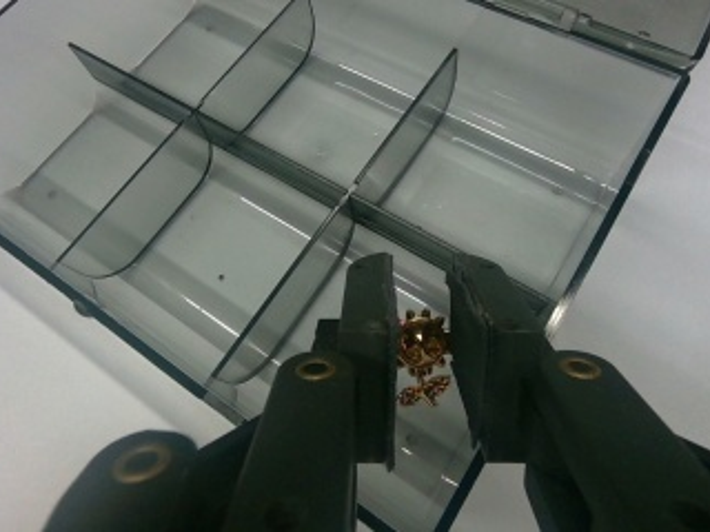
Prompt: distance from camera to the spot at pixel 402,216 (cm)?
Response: 15.1 cm or so.

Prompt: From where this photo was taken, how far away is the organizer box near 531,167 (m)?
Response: The depth is 0.150 m.

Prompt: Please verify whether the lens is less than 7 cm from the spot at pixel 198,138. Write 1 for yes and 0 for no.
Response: 0

